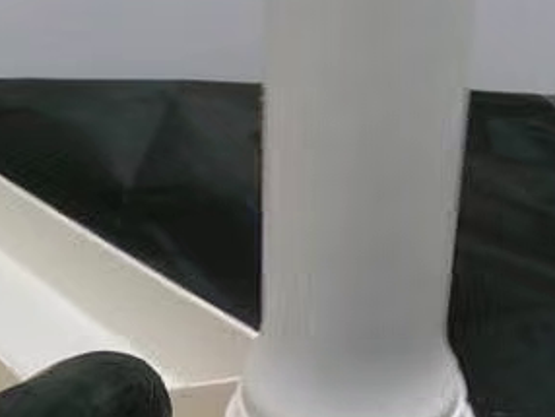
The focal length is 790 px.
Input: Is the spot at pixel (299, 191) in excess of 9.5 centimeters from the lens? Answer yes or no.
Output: yes
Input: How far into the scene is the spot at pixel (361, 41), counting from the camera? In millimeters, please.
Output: approximately 121 millimeters
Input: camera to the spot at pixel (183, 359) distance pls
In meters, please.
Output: approximately 0.223 meters
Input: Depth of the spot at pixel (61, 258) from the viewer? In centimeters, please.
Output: approximately 27.1 centimeters
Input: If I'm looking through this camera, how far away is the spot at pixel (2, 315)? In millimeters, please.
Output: approximately 265 millimeters
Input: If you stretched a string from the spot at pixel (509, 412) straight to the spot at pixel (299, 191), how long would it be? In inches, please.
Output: approximately 4.9 inches
